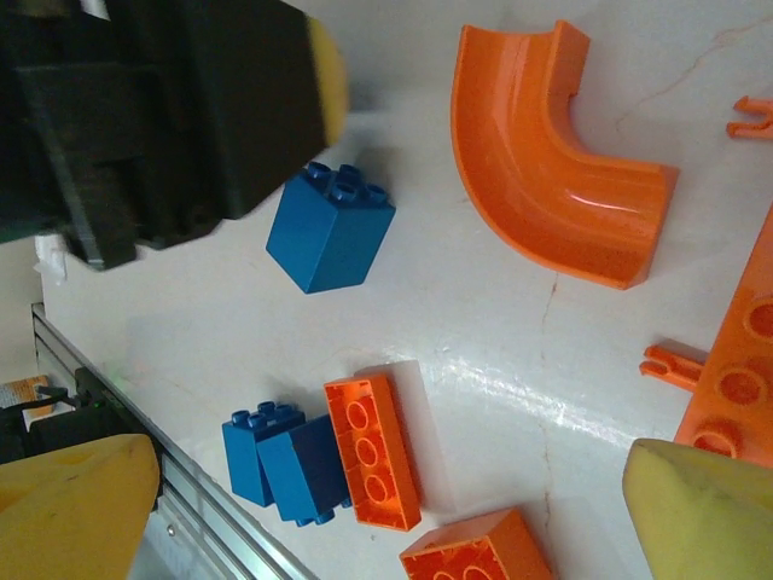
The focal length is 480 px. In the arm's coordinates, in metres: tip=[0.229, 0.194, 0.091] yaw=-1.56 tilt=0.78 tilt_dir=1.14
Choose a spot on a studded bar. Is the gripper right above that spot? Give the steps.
Studded bar: at (737, 375)
Where the gripper would land: (555, 366)
Error right in the image ≈ 0.048 m
Error up in the image ≈ 0.012 m
Image right, in the arm's axes = (cos(yaw), sin(yaw)) = (cos(-1.56), sin(-1.56)) = (0.011, -1.000)
Image up, in the arm's axes = (-sin(yaw), cos(yaw)) = (1.000, 0.011)
Move = error right × image right + error up × image up = 0.048 × (0.011, -1.000) + 0.012 × (1.000, 0.011) = (0.013, -0.048) m
New position = tip + move = (0.229, 0.194) + (0.013, -0.048) = (0.242, 0.146) m
Distance to move = √(0.013² + (-0.048)²) = 0.050 m
Lined up (within 0.02 m)? 0.050 ≥ 0.02, so no
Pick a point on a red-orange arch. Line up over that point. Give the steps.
Red-orange arch: at (544, 157)
Where the gripper would land: (555, 366)
Error right in the image ≈ -0.001 m
Error up in the image ≈ 0.064 m
Image right, in the arm's axes = (cos(yaw), sin(yaw)) = (cos(-1.56), sin(-1.56)) = (0.011, -1.000)
Image up, in the arm's axes = (-sin(yaw), cos(yaw)) = (1.000, 0.011)
Move = error right × image right + error up × image up = -0.001 × (0.011, -1.000) + 0.064 × (1.000, 0.011) = (0.064, 0.002) m
New position = tip + move = (0.229, 0.194) + (0.064, 0.002) = (0.293, 0.196) m
Distance to move = √(0.064² + 0.002²) = 0.064 m
Lined up already (within 0.02 m)? 0.064 ≥ 0.02, so no
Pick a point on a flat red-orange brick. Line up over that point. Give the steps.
Flat red-orange brick: at (372, 450)
Where the gripper would land: (555, 366)
Error right in the image ≈ -0.076 m
Error up in the image ≈ -0.054 m
Image right, in the arm's axes = (cos(yaw), sin(yaw)) = (cos(-1.56), sin(-1.56)) = (0.011, -1.000)
Image up, in the arm's axes = (-sin(yaw), cos(yaw)) = (1.000, 0.011)
Move = error right × image right + error up × image up = -0.076 × (0.011, -1.000) + (-0.054) × (1.000, 0.011) = (-0.055, 0.075) m
New position = tip + move = (0.229, 0.194) + (-0.055, 0.075) = (0.174, 0.269) m
Distance to move = √((-0.055)² + 0.075²) = 0.093 m
Lined up already (within 0.02 m)? 0.093 ≥ 0.02, so no
